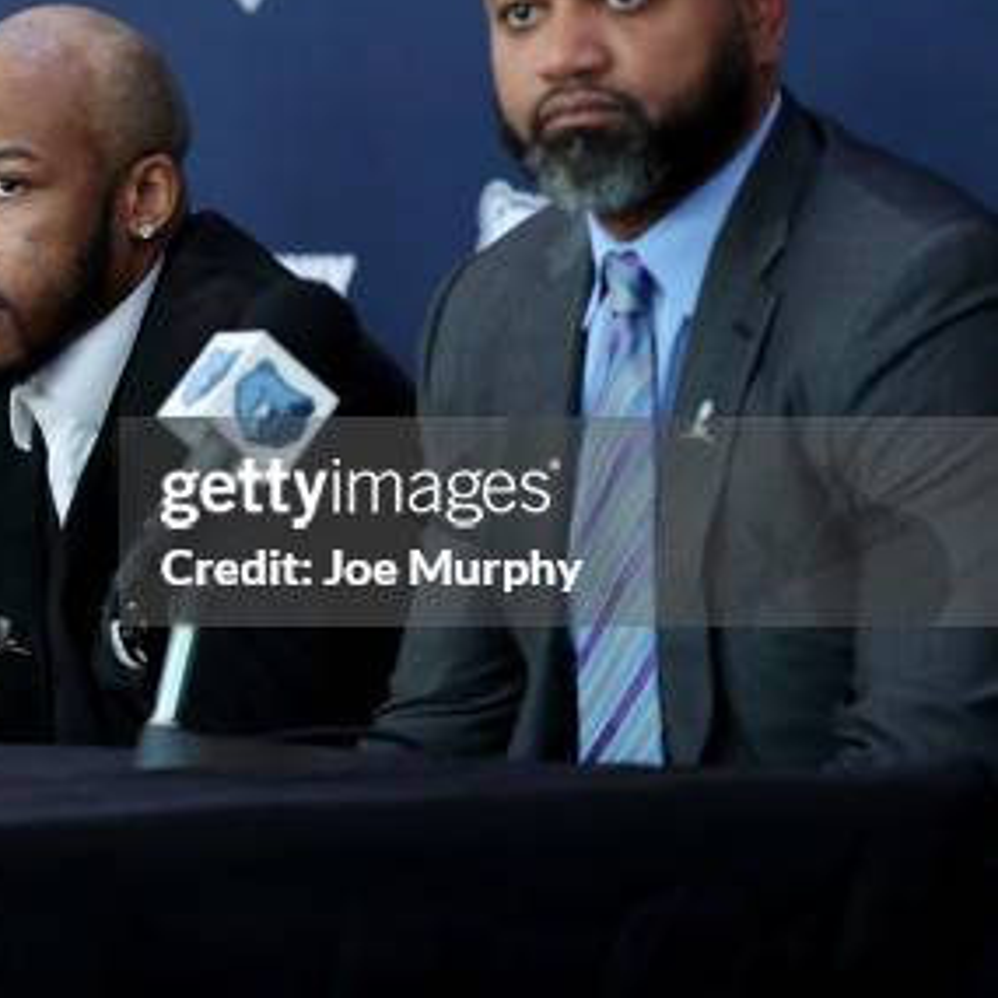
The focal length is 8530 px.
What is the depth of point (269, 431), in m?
5.410
